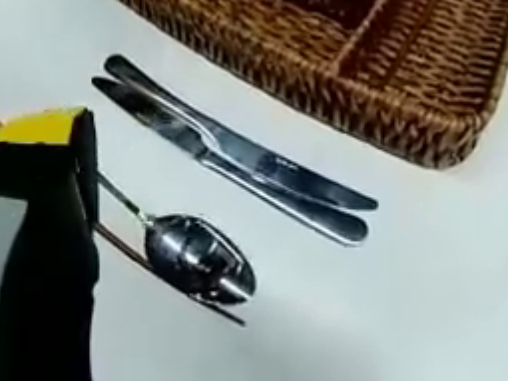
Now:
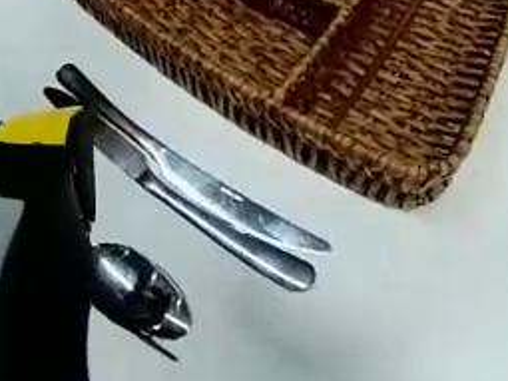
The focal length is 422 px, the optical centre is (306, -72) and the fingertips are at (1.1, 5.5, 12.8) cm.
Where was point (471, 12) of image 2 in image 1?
[482, 5]
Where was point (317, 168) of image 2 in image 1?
[363, 135]
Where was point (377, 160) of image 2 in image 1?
[423, 117]
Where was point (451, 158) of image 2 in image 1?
[482, 114]
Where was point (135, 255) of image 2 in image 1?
[196, 226]
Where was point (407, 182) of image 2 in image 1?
[446, 137]
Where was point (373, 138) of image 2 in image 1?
[413, 104]
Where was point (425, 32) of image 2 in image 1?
[444, 22]
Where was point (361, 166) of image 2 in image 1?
[407, 126]
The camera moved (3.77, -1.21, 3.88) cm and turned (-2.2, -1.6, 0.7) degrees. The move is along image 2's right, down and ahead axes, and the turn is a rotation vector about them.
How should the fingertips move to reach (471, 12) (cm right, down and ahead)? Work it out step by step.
Match in image 1: (482, 5)
Lens distortion: too large to triangulate
Depth ~ 29.6 cm
Right of the camera ~ 12.4 cm
Down from the camera ~ 6.4 cm
Offset = (right, down, depth) - fingertips = (12.4, 6.4, 29.6) - (1.1, 5.5, 12.8) = (11.3, 0.9, 16.8) cm
Between the fingers? no
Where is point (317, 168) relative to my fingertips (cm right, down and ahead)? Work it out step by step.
Match in image 1: (363, 135)
Lens distortion: too large to triangulate
Depth ~ 20.8 cm
Right of the camera ~ 0.6 cm
Down from the camera ~ 13.4 cm
Offset = (right, down, depth) - fingertips = (0.6, 13.4, 20.8) - (1.1, 5.5, 12.8) = (-0.5, 7.9, 8.0) cm
Between the fingers? no
